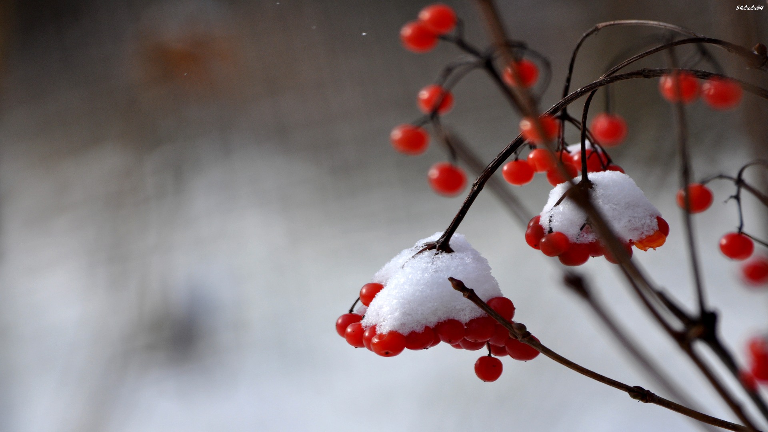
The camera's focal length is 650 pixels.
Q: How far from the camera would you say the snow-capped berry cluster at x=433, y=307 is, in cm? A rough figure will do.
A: 20 cm
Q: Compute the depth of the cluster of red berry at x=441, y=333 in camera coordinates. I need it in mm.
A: 193 mm
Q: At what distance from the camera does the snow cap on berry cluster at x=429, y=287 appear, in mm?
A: 196 mm
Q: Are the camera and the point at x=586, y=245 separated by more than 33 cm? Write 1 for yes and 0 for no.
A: 0
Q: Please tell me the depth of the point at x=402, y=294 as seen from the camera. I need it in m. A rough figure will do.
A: 0.20 m
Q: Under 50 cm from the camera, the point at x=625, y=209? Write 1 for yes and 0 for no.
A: 1
